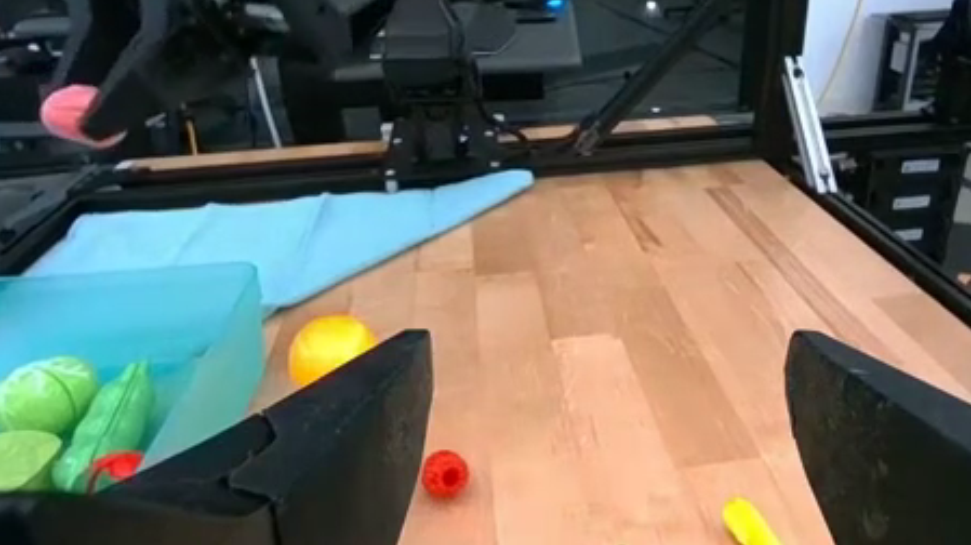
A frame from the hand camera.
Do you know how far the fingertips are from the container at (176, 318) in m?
0.425 meters

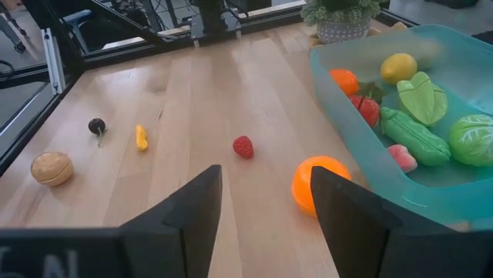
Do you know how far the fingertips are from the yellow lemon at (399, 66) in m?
0.326 meters

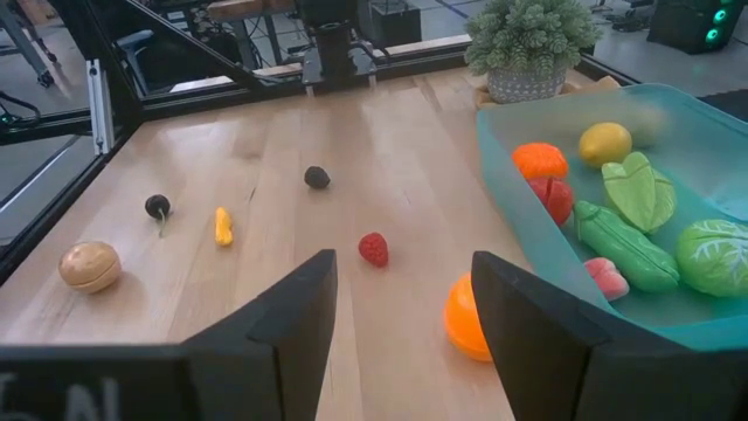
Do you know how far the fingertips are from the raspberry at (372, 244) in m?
0.204 meters

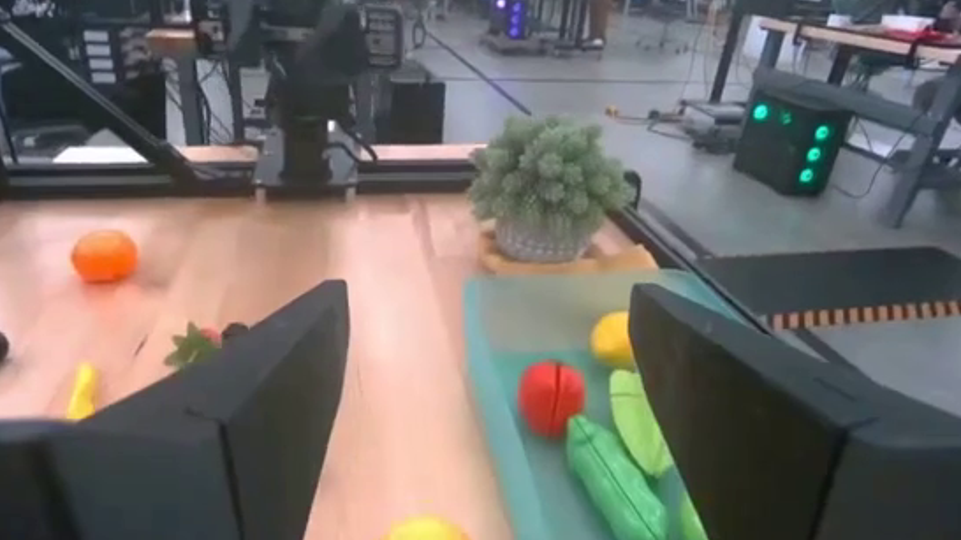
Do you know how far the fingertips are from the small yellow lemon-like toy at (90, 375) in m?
0.387 meters

